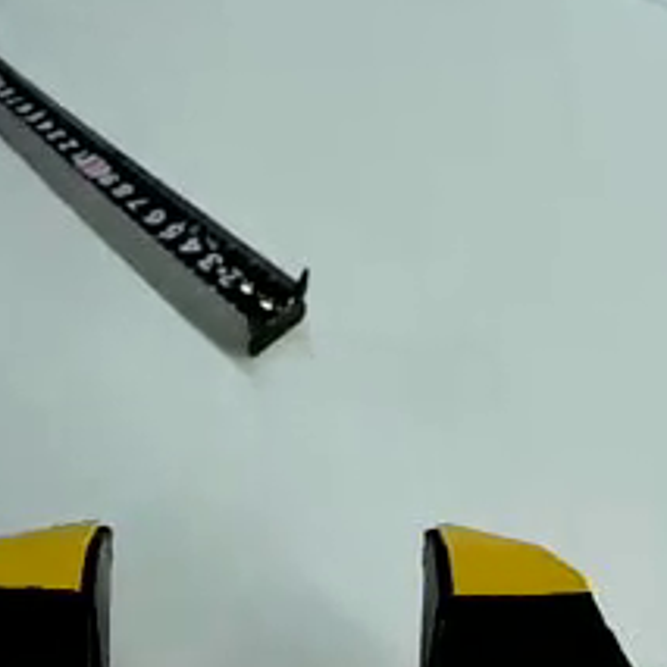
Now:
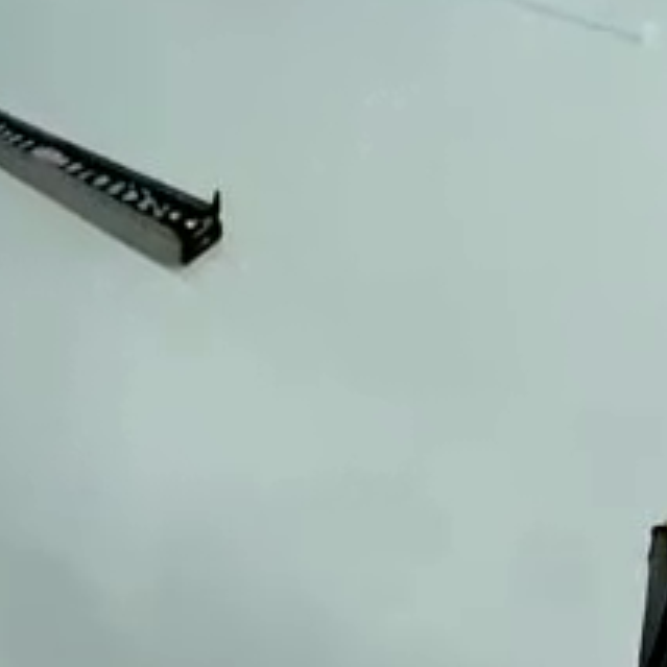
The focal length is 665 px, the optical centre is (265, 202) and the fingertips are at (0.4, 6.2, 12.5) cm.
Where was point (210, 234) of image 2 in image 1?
[289, 320]
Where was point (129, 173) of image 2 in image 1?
[194, 213]
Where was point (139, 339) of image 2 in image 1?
[188, 460]
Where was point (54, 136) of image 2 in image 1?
[103, 140]
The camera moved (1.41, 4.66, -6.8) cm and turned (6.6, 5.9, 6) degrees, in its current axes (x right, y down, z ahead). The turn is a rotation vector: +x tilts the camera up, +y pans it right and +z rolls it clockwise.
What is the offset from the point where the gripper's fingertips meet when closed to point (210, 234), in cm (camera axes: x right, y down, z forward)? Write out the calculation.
In image 1: (289, 320)
Lens distortion: small
With the camera's turn undone = (289, 320) rotated by (-6.6, -5.9, -6) degrees = (237, 401)
Parallax in y = 401 − 234 = 167 px
Pixels from centre = 401 − 202 = 199 px
Depth = (focal length × move down − pixels from centre × move ahead) / parallax = (665 × 4.66 − 199 × (-6.8)) / 167 = (3098.9 − (-1353.2)) / 167 = 4452.1 / 167 = 26.7 cm
Right of the camera = (x − centre x) × depth / focal length = (210 − 265) × 26.7 / 665 = -2.2 cm
Down from the camera = (y − centre y) × depth / focal length = (234 − 202) × 26.7 / 665 = 1.3 cm
Offset = (right, down, depth) − fingertips = (-2.2, 1.3, 26.7) − (0.4, 6.2, 12.5) = (-2.6, -4.9, 14.2) cm
Is that point where the fingertips would close? no
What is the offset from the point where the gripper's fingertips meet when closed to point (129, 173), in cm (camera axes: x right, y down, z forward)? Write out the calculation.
In image 1: (194, 213)
Lens distortion: small
With the camera's turn undone = (194, 213) rotated by (-6.6, -5.9, -6) degrees = (128, 302)
Parallax in y = 302 − 173 = 129 px
Pixels from centre = 302 − 202 = 100 px
Depth = (focal length × move down − pixels from centre × move ahead) / parallax = (665 × 4.66 − 100 × (-6.8)) / 129 = (3098.9 − (-680)) / 129 = 3778.9 / 129 = 29.3 cm
Right of the camera = (x − centre x) × depth / focal length = (129 − 265) × 29.3 / 665 = -6.0 cm
Down from the camera = (y − centre y) × depth / focal length = (173 − 202) × 29.3 / 665 = -1.3 cm
Offset = (right, down, depth) − fingertips = (-6.0, -1.3, 29.3) − (0.4, 6.2, 12.5) = (-6.4, -7.5, 16.8) cm
Is that point where the fingertips would close? no
